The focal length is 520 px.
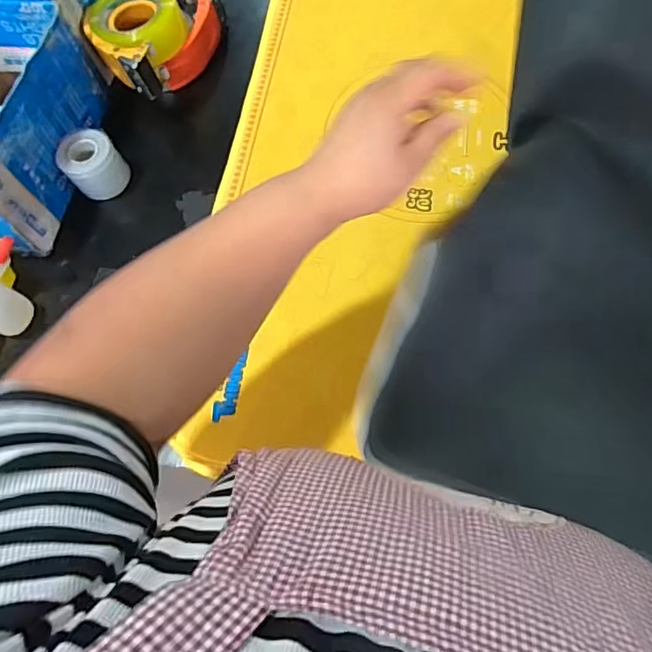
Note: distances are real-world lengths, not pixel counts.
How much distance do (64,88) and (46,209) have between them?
0.15m

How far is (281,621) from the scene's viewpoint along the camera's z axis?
21.4 cm

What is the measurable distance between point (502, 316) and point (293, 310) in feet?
0.72

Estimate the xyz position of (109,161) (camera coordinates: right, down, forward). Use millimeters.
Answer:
(-275, -213, 659)

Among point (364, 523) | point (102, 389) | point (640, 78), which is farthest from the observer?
point (640, 78)

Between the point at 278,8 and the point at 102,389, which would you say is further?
the point at 278,8

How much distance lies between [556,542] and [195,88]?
0.74 m

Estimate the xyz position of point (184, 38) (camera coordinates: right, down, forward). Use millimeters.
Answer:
(-196, -401, 690)

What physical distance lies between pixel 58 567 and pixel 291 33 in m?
0.67

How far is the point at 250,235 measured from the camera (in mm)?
333

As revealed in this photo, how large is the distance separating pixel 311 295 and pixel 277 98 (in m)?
0.28

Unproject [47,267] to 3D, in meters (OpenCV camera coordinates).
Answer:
(-0.350, -0.078, 0.677)

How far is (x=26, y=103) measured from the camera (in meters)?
0.58

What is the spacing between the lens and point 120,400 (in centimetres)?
31.7

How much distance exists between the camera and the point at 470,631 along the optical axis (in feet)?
0.74

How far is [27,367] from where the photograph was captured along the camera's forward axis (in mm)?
324

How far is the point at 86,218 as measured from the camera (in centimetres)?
69.2

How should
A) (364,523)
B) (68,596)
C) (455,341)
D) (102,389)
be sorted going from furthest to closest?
(455,341) > (102,389) > (364,523) > (68,596)

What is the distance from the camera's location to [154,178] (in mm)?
717

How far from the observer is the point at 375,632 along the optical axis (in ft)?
0.71

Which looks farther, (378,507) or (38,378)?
(38,378)

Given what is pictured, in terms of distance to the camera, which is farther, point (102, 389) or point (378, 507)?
point (102, 389)

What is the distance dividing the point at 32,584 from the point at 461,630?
17.0 cm
